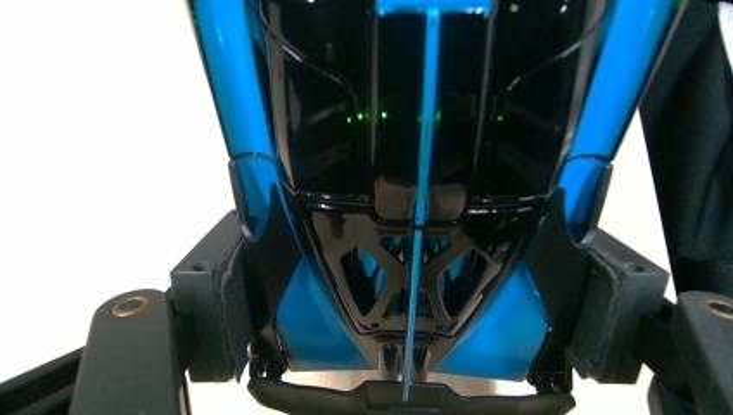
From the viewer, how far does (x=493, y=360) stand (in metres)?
0.084

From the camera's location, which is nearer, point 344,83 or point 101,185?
point 344,83

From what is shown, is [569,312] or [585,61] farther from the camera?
[569,312]

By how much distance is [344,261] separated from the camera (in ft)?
0.229

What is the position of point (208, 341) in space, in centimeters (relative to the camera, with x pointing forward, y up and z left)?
(6.6, -2.4, 2.8)

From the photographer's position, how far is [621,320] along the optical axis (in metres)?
0.063

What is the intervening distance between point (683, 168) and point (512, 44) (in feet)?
0.706

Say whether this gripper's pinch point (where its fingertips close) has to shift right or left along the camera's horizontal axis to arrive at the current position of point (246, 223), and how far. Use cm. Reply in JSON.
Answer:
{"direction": "left", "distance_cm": 3.2}

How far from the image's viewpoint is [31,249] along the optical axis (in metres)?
0.138

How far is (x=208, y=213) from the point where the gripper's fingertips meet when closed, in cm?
7.6

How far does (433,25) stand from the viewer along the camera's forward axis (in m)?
0.047

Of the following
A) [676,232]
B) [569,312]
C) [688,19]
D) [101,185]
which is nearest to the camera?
[569,312]

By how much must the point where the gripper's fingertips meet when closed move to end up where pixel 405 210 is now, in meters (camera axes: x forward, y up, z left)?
(-0.051, 0.007, 0.003)

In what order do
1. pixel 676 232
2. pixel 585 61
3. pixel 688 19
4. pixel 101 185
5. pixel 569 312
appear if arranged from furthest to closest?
pixel 688 19
pixel 676 232
pixel 101 185
pixel 569 312
pixel 585 61

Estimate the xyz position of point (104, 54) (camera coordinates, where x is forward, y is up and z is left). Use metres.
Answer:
(0.173, 0.072, 0.122)

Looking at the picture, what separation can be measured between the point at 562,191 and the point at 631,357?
0.032 m

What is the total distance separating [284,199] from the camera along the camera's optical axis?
0.067 meters

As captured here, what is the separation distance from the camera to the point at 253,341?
3.17 inches

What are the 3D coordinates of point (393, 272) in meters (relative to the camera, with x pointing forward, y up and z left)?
(0.070, -0.012, -0.005)

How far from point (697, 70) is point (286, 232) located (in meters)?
0.284

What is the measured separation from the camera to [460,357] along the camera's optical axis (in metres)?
0.085

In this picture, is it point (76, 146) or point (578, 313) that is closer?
point (578, 313)

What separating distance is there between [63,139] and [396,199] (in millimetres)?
165

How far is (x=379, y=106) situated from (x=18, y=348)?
151 mm

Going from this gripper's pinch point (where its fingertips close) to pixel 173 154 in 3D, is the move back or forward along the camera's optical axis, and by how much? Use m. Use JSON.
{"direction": "forward", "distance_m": 0.039}

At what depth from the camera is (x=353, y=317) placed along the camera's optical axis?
0.252ft

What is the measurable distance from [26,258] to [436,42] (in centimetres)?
16.5
